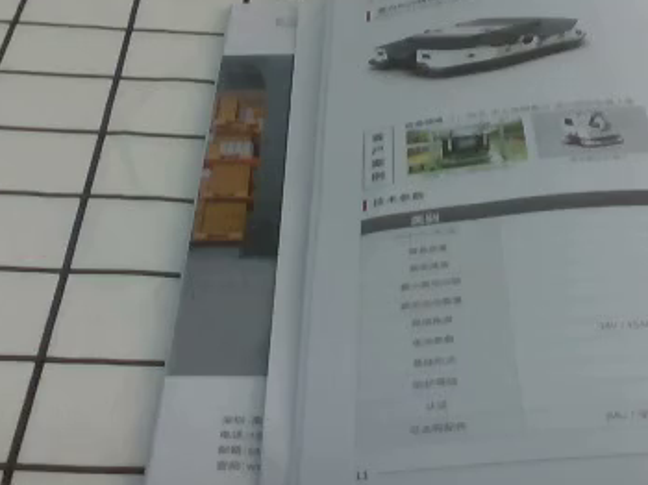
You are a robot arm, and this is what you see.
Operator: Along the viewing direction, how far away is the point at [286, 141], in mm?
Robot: 416 mm.
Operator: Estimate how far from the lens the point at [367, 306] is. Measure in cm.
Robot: 33.5 cm.
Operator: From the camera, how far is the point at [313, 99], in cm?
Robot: 43.7 cm.
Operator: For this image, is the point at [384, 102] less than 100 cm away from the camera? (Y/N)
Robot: Y.
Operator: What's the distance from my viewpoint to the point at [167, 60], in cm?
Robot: 47.4 cm.
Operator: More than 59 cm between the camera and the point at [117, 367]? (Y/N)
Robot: N.
